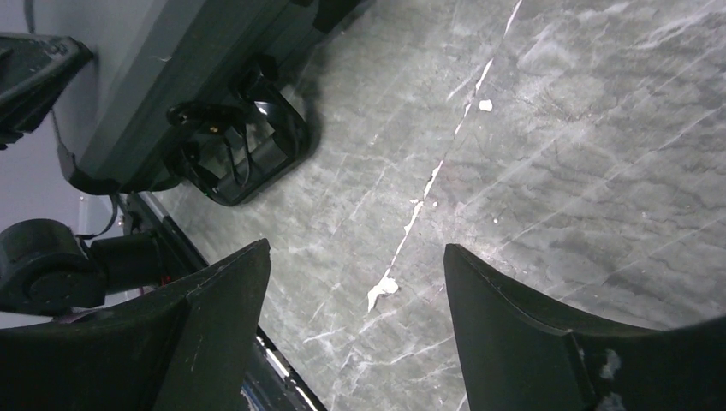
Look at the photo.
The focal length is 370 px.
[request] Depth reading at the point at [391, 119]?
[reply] ~231 mm
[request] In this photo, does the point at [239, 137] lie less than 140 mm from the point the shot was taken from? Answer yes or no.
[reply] no
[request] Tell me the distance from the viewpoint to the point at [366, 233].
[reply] ~252 mm
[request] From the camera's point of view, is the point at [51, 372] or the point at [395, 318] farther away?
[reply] the point at [395, 318]
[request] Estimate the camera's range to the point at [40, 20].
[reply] ~328 mm
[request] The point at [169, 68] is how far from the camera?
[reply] ~223 mm
